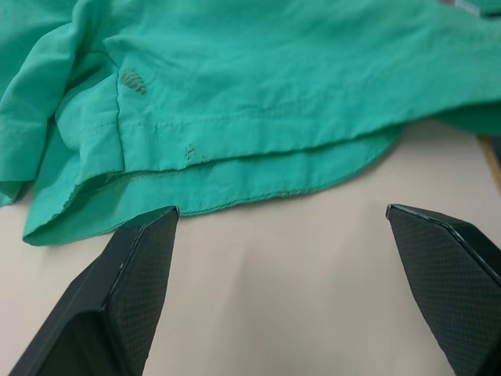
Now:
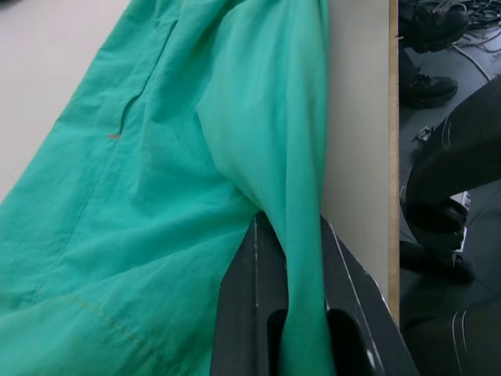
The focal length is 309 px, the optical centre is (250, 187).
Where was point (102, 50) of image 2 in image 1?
out of view
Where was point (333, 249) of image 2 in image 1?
on the gripper
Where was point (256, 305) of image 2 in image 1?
on the gripper
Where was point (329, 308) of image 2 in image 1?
on the gripper
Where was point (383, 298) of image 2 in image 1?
on the gripper
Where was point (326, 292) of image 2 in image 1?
on the gripper
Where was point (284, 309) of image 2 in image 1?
on the gripper
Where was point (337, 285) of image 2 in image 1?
on the gripper
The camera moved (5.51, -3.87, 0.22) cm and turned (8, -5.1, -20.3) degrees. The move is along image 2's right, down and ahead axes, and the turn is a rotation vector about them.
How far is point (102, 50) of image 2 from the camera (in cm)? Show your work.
Same point in image 1: out of view, so can't triangulate
Depth by eye ≈ 21.1 cm
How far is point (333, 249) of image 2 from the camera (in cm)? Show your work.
Same point in image 1: it moves with the camera, so can't triangulate
Depth by eye ≈ 6.9 cm
